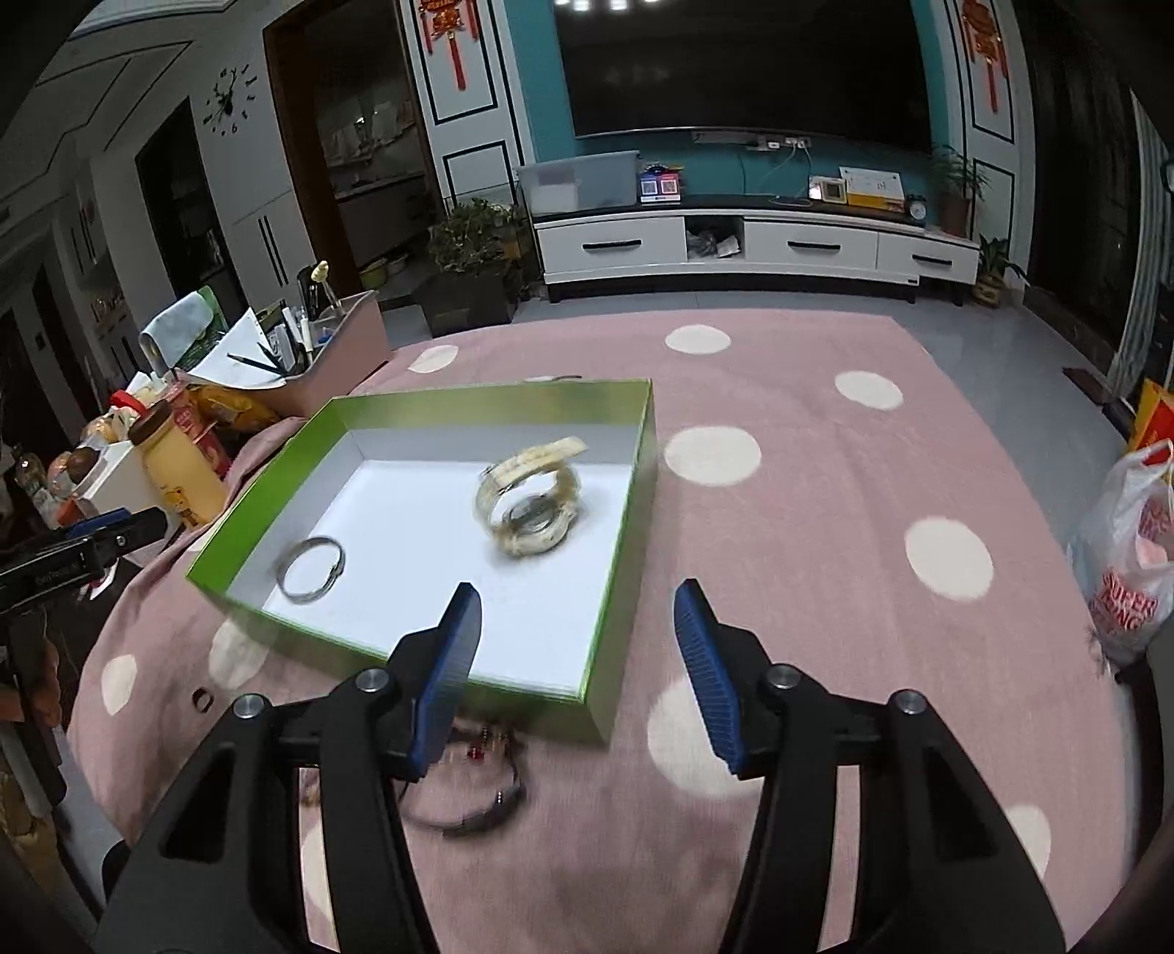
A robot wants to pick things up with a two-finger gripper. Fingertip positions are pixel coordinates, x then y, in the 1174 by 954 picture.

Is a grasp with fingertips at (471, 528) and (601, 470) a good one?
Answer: Yes

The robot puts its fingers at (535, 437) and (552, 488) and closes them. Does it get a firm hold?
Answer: No

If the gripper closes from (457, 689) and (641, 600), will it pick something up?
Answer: Yes

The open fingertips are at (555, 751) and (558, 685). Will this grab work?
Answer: Yes

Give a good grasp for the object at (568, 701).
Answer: [[544, 677], [590, 758]]

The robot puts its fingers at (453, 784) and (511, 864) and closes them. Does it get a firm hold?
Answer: Yes

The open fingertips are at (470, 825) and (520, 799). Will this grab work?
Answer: No

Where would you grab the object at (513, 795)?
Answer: [[480, 790], [527, 827]]

